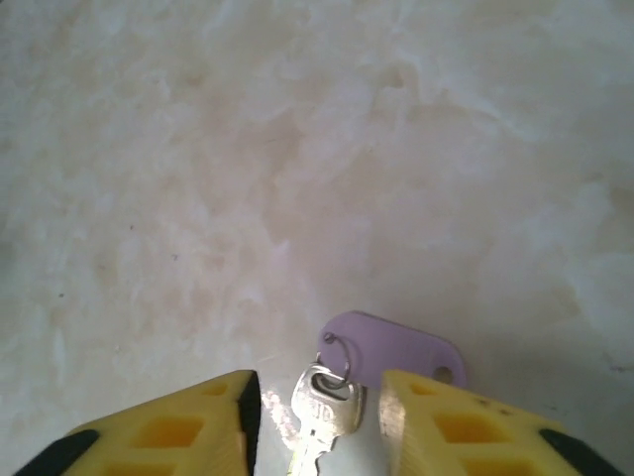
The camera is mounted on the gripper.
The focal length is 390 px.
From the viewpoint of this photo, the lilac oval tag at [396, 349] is 13.1 cm away.
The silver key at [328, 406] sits 13.4 cm from the camera.
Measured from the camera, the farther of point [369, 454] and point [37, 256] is point [37, 256].
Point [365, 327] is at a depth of 13.8 cm.
